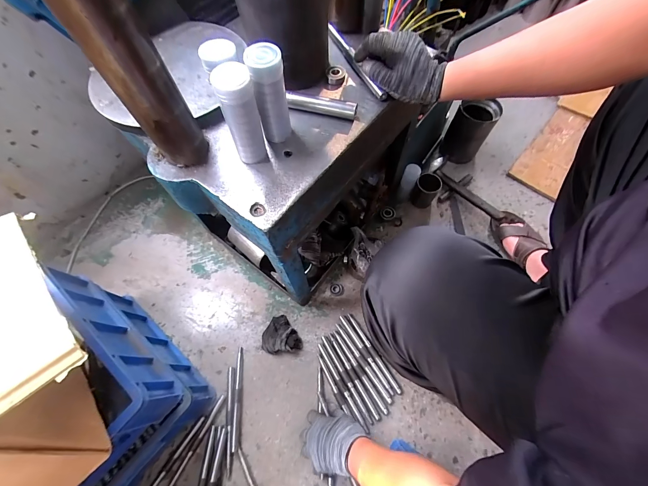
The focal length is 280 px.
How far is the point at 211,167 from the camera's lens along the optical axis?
0.42 metres

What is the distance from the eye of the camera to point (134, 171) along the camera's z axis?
3.162 ft

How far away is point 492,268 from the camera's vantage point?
0.29 metres

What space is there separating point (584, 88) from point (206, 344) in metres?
0.87

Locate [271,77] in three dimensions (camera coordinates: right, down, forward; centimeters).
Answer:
(-6.0, -19.2, 32.7)

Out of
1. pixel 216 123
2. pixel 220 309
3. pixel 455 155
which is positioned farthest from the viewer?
pixel 455 155

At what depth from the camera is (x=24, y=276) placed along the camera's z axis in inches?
16.75

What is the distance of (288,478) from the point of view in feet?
2.03

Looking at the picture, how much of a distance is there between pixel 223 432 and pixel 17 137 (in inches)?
34.42

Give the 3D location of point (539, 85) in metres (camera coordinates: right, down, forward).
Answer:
(0.280, -0.205, 0.367)

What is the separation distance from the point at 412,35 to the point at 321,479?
33.18 inches

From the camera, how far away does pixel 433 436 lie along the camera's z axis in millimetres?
634

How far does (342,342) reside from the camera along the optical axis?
2.353ft

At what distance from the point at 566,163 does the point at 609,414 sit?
0.99 meters

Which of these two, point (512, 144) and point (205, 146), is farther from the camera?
point (512, 144)

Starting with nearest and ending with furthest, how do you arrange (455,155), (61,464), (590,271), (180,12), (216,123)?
(590,271)
(61,464)
(216,123)
(180,12)
(455,155)

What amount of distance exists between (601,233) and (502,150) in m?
0.85

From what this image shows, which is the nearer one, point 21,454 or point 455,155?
point 21,454

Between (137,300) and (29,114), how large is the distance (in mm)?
527

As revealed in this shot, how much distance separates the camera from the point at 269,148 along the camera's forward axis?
1.389 feet

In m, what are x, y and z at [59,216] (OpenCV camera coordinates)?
(-0.821, -0.084, 0.877)

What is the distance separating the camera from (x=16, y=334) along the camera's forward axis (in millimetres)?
427

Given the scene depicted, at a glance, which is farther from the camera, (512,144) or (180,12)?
(512,144)
